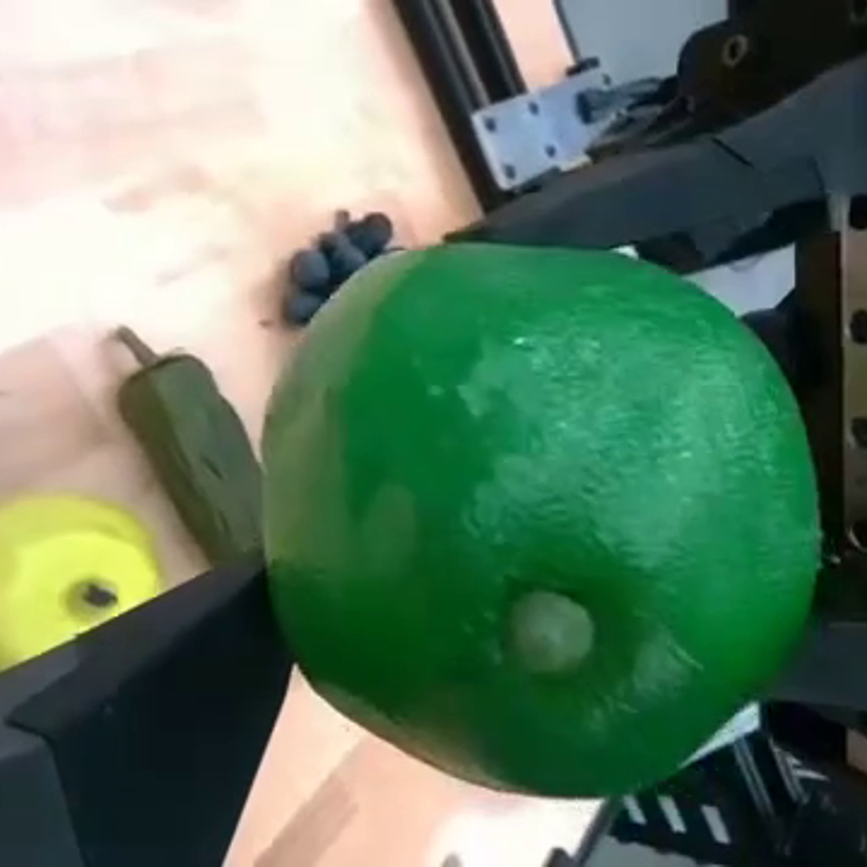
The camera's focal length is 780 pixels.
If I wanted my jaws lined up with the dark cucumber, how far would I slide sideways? 14.4 centimetres left
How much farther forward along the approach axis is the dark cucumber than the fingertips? 19.9 centimetres
